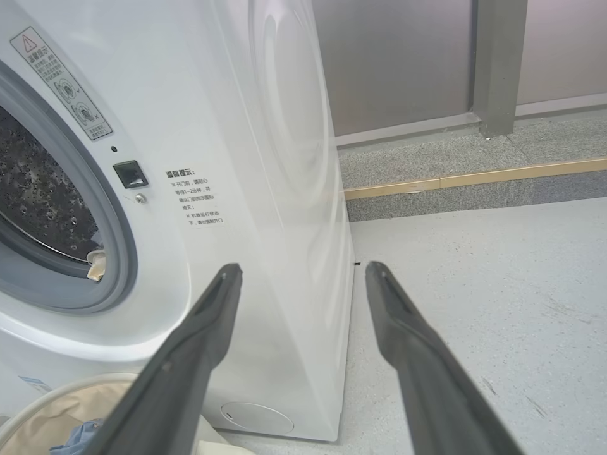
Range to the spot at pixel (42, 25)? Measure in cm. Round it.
~18 cm
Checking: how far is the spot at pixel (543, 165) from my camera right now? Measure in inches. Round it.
~32 in
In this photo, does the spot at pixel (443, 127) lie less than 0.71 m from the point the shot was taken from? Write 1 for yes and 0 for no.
0
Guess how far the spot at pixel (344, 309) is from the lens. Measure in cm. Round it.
~61 cm
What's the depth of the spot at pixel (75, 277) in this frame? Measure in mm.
~438 mm
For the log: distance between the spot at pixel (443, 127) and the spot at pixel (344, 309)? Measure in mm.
~776 mm
